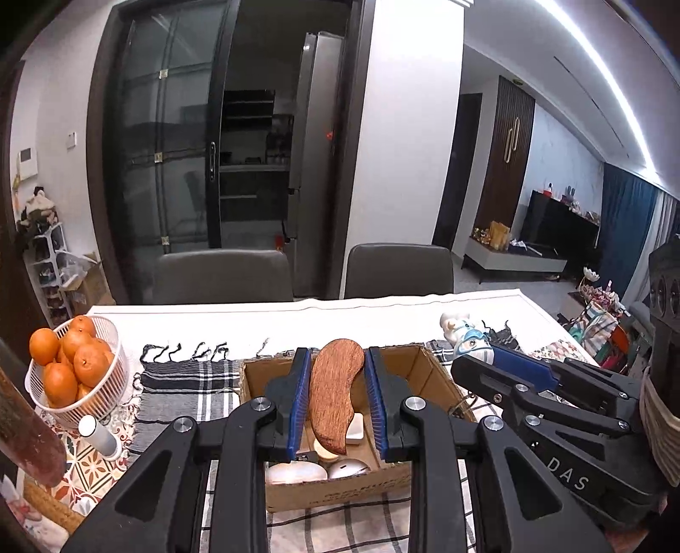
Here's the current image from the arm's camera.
How far is pixel (456, 375) away from pixel (464, 88)?
1. 3.57 m
2. 1.75 m
3. 2.50 m
Answer: 1.
how far away is pixel (464, 88) from the camera in this shot
1. 2.20 m
2. 1.47 m
3. 0.65 m
4. 0.98 m
Answer: 1.
How far is pixel (490, 166) from me, looking through this camera?
1. 1.10 m
2. 2.18 m
3. 4.34 m
Answer: 2.
Relative to the camera, is pixel (141, 150) nearer than pixel (546, 287)?
1. No
2. Yes
Answer: 2.
Estimate depth: pixel (476, 172).
1. 1.24 m
2. 2.40 m
Answer: 2.
From where this photo was taken, how far away is pixel (456, 375)?
1. 0.65 m
2. 0.14 m
3. 1.41 m
4. 0.30 m
Answer: 2.
distance from camera to pixel (409, 137)?
1. 0.58 m
2. 1.24 m
3. 0.12 m
4. 0.27 m
Answer: 2.
How far is pixel (546, 287) to pixel (476, 172)?
1. 1.79 m
2. 0.38 m
3. 0.17 m
4. 0.82 m
Answer: 1.
